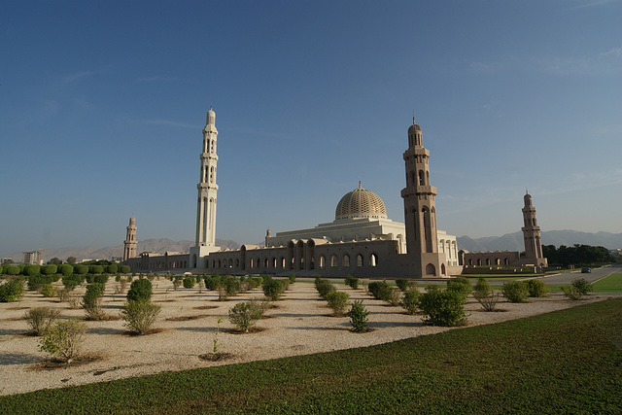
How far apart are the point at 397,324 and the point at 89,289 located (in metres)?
11.2

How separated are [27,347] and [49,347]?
87.6 inches

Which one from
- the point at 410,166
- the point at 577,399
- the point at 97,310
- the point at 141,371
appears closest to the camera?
the point at 577,399

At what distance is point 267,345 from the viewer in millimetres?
8031

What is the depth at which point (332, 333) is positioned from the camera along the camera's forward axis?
9.30 meters

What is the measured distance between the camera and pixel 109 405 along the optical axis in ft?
14.7

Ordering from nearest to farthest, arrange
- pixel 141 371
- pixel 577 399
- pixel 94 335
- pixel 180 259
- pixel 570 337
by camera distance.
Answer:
pixel 577 399 < pixel 141 371 < pixel 570 337 < pixel 94 335 < pixel 180 259

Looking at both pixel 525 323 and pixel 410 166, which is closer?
pixel 525 323

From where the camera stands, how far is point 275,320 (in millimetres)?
11633

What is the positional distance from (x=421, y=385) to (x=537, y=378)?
1654 millimetres

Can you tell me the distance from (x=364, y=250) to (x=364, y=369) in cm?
3837

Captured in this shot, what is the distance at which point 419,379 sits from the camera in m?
5.07

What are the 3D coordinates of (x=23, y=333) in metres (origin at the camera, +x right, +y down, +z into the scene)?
(-7.54, 3.32, 9.48)

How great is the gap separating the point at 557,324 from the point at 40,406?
416 inches

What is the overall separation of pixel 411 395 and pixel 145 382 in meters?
3.81

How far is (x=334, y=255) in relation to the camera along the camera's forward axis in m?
46.4

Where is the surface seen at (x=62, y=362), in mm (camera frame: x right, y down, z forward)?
(-4699, 2924, 6840)

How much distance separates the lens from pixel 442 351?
676cm

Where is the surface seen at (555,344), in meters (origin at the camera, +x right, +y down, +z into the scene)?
(4.65, 2.61, 6.87)

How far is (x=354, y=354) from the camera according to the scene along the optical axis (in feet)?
22.5

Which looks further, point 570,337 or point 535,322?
point 535,322

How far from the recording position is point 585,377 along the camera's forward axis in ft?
16.1

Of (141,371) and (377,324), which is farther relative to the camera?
(377,324)
